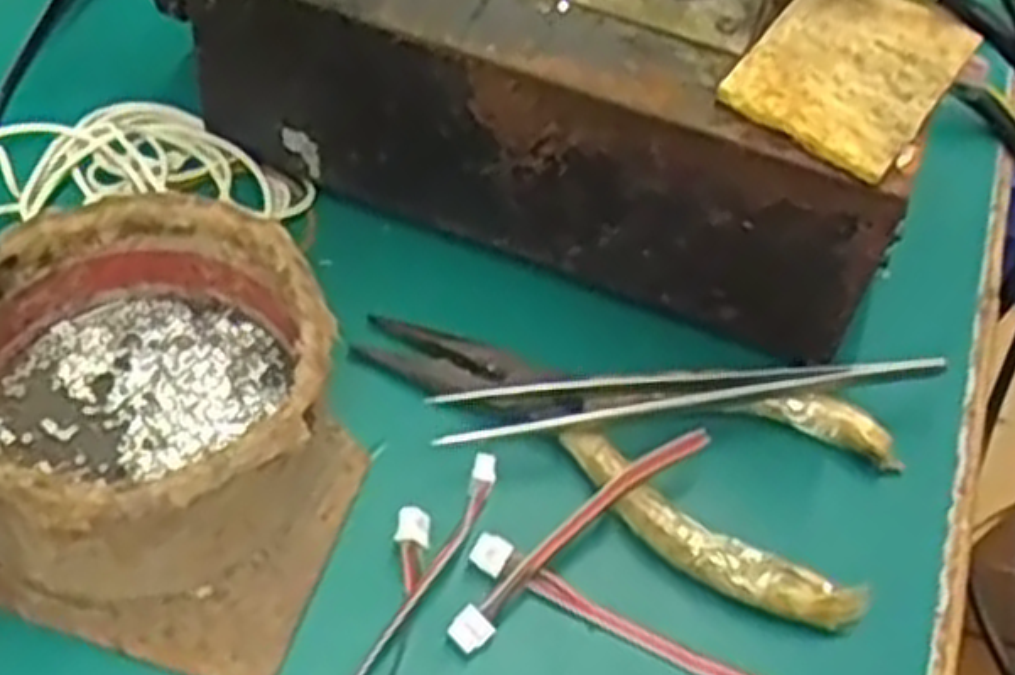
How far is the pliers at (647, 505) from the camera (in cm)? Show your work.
Edges: (369, 321), (894, 453)
Real size across the line of sight ~ 13.2 cm
Size in pixels = sqrt((894 - 369)**2 + (453 - 321)**2) = 541 px
Focal length ~ 1300 px
Distance = focal length * real size / size in pixels = 1300 * 13.2 / 541 = 31.7 cm
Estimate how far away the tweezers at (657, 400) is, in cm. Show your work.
Edges: (441, 436), (945, 357)
Real size across the line of sight ~ 12.4 cm
Size in pixels = sqrt((945 - 441)**2 + (436 - 357)**2) = 510 px
Distance = focal length * real size / size in pixels = 1300 * 12.4 / 510 = 31.6 cm
